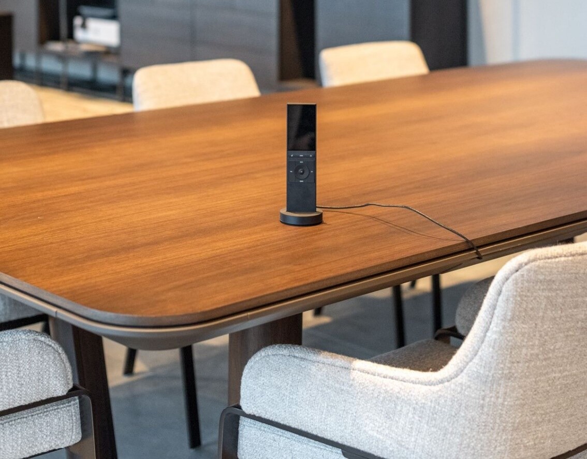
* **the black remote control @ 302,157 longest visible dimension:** 0.2 metres.
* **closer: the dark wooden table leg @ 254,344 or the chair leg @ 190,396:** The dark wooden table leg.
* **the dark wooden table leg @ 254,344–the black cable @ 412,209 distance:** 0.4 metres.
